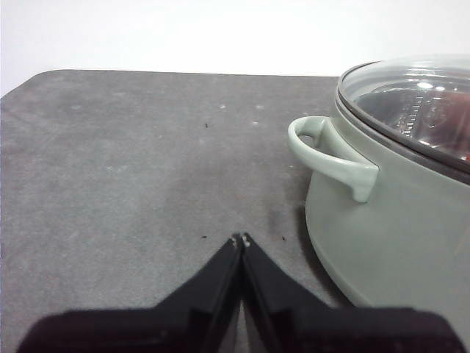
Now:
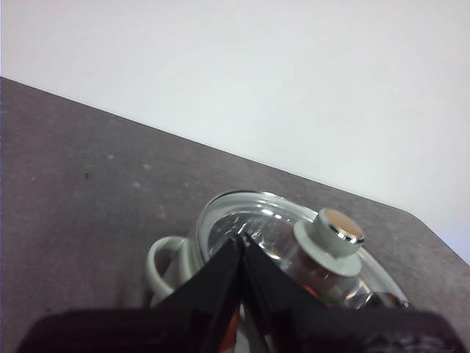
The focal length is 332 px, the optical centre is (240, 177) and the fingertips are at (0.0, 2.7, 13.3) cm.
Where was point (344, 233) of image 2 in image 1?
out of view
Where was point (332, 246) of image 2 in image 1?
out of view
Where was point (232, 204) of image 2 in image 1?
[374, 81]
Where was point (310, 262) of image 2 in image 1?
out of view
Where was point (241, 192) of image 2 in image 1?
[381, 65]
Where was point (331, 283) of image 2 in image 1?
out of view
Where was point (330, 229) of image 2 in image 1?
out of view
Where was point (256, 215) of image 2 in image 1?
[412, 90]
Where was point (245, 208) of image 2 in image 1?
[394, 85]
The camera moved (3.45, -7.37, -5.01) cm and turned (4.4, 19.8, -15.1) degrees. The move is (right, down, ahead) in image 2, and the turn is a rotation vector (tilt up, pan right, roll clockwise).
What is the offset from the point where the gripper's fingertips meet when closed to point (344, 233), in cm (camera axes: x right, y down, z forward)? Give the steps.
Match in image 1: out of view, so can't triangulate
Depth by eye ≈ 28.4 cm
Right of the camera = (x - centre x) × depth / focal length = (344 - 240) × 28.4 / 332 = 8.9 cm
Down from the camera = (y - centre y) × depth / focal length = (233 - 177) × 28.4 / 332 = 4.8 cm
From the fingertips = (right, down, depth) - fingertips = (8.9, 4.8, 28.4) - (0.0, 2.7, 13.3) = (8.9, 2.1, 15.1) cm
Between the fingers? no
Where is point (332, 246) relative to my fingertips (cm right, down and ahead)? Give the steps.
Match in image 1: out of view, so can't triangulate
Depth by eye ≈ 28.8 cm
Right of the camera = (x - centre x) × depth / focal length = (332 - 240) × 28.8 / 332 = 8.0 cm
Down from the camera = (y - centre y) × depth / focal length = (246 - 177) × 28.8 / 332 = 6.0 cm
From the fingertips = (right, down, depth) - fingertips = (8.0, 6.0, 28.8) - (0.0, 2.7, 13.3) = (8.0, 3.3, 15.5) cm
Between the fingers? no
